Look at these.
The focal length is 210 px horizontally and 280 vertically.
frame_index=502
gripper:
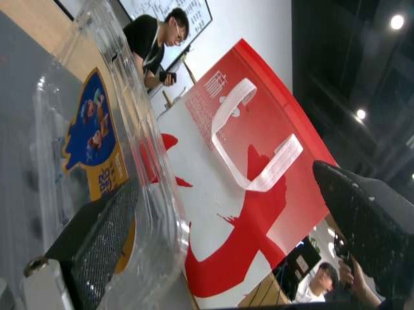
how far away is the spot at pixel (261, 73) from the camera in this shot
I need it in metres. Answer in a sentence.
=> Its depth is about 0.37 m.
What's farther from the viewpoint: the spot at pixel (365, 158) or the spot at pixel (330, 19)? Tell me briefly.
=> Looks like the spot at pixel (365, 158).
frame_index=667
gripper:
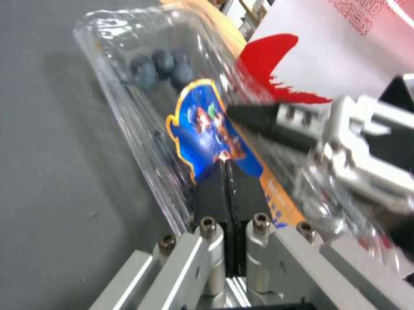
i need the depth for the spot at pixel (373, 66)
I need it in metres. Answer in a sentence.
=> I'd say 0.22 m.
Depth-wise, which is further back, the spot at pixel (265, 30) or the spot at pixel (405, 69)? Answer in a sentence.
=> The spot at pixel (265, 30) is farther.
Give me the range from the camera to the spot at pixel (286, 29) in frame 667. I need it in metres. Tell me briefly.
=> Somewhere near 0.28 m.
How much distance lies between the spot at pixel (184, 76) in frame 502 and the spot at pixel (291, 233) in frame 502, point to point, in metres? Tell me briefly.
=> Just about 2.97 m.
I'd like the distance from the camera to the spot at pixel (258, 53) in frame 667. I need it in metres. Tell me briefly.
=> Roughly 0.31 m from the viewpoint.
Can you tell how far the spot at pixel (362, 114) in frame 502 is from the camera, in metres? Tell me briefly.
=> Estimated at 4.25 m.
